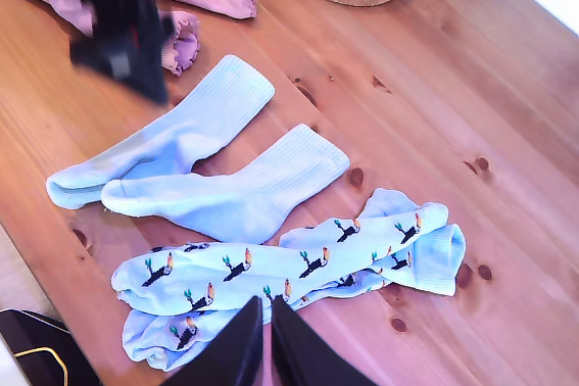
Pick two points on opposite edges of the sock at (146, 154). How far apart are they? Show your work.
Real span ≈ 23.2 cm
Edges: (69, 208), (262, 75)
Span in pixels = √((262 - 69)² + (208 - 75)²) = 234 px
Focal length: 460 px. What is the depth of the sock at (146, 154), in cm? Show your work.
Depth = focal length · real span / span in pixels = 460 · 23.2 / 234 = 45.6 cm
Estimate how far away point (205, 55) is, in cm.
50.3
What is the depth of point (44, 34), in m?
0.477
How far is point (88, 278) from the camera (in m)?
0.371
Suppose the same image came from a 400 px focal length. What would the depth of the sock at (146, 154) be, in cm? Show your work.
Depth = focal length · real span / span in pixels = 400 · 23.2 / 234 = 39.7 cm
